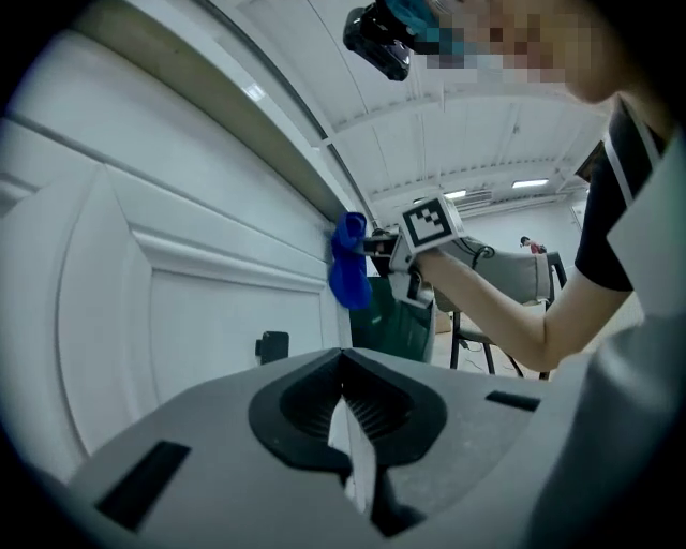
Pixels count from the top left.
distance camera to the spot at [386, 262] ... 270mm
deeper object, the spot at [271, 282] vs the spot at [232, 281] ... The spot at [271, 282]
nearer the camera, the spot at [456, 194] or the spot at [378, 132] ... The spot at [378, 132]
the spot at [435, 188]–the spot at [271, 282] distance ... 4012mm
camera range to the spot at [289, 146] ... 151mm
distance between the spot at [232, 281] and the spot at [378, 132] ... 2822mm
